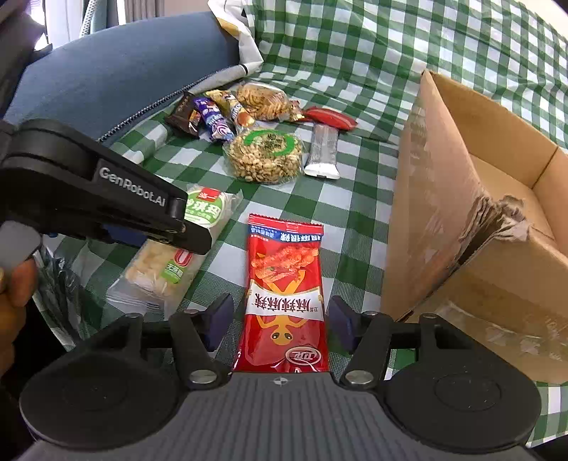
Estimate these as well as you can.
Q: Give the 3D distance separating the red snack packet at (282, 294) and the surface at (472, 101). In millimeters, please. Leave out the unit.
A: 391
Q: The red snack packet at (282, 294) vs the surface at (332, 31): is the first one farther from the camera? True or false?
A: false
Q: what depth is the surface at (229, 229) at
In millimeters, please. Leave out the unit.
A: 228
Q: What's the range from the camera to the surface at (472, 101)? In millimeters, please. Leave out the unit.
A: 280
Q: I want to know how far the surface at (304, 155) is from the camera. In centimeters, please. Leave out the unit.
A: 32.2
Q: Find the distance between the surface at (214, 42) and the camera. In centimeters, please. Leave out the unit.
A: 39.3
